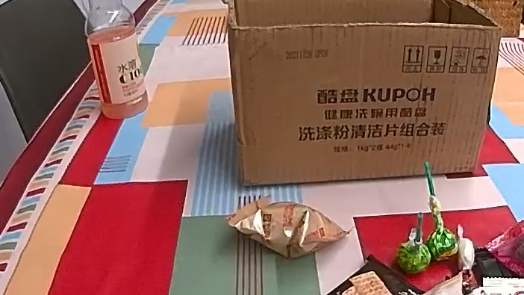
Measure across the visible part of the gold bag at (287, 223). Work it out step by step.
True size ≈ 4.0 cm
Opposite edges: (273, 251), (298, 203)
Apparent size = √((298 - 273)² + (251 - 203)²) = 54 px
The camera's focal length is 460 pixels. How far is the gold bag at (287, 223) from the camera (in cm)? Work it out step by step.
Distance = focal length × true size / apparent size = 460 × 4.0 / 54 = 34.1 cm
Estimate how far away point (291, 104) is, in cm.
37.0
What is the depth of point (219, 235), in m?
0.376
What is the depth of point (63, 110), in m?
0.586
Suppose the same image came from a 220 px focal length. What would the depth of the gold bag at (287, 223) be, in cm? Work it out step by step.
Distance = focal length × true size / apparent size = 220 × 4.0 / 54 = 16.3 cm
